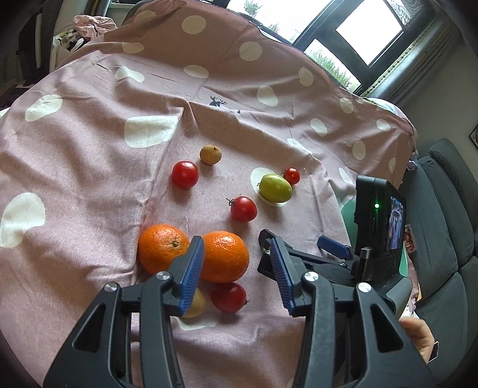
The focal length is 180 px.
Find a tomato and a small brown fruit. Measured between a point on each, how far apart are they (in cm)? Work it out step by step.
Tomato: pixel (185, 175), depth ≈ 18.0 cm
Small brown fruit: pixel (211, 154), depth ≈ 21.7 cm
Offset across the image ≈ 3.7 cm
Depth offset = 21.7 - 18.0 = 3.7 cm
Straight-line distance = sqrt(offset across the image^2 + depth offset^2) = sqrt(3.7^2 + 3.7^2) = 5.2 cm
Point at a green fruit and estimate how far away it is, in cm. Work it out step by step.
Pixel: (274, 187)
Edge pixels: (260, 181), (291, 196)
Size in pixels = sqrt((291 - 260)^2 + (196 - 181)^2) = 34 px
Real size ≈ 4.7 cm
Distance from the camera = focal length * real size / size in pixels = 180 * 4.7 / 34 = 24.9 cm
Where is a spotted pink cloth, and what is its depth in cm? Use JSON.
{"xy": [92, 143], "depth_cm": 14.9}
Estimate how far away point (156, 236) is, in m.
0.116
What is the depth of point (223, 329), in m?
0.110
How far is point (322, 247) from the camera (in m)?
0.235
